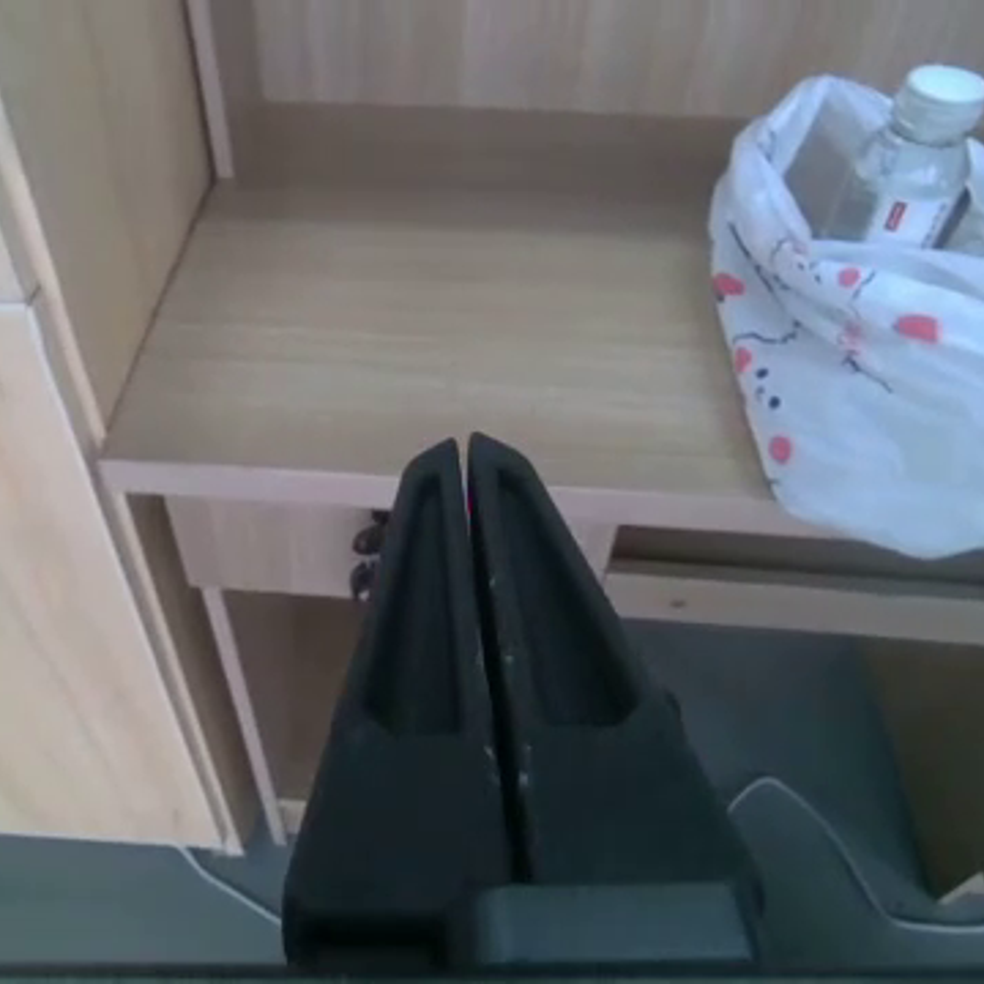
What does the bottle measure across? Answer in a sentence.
A gripper closing on the bottle needs an opening of about 2.1 in.
